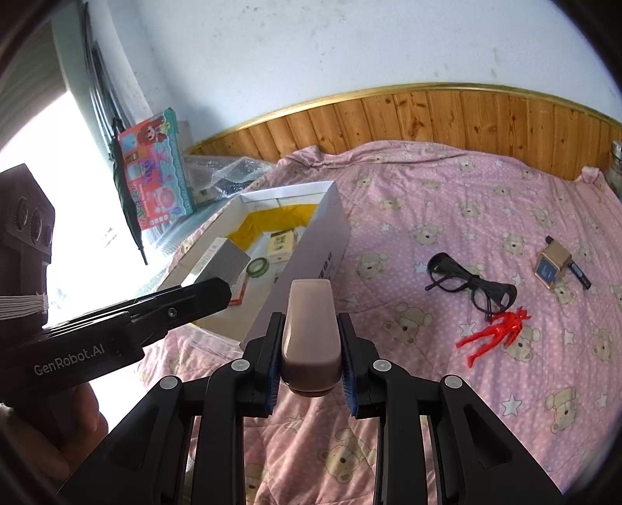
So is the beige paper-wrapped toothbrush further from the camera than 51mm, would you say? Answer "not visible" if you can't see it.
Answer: not visible
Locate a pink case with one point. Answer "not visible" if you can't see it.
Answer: (309, 333)
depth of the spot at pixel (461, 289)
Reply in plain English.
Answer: 293mm from the camera.
